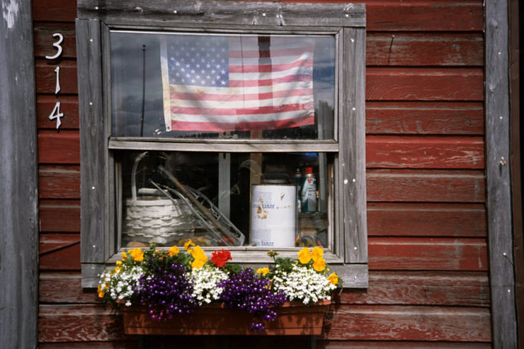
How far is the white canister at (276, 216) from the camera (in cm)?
260.2
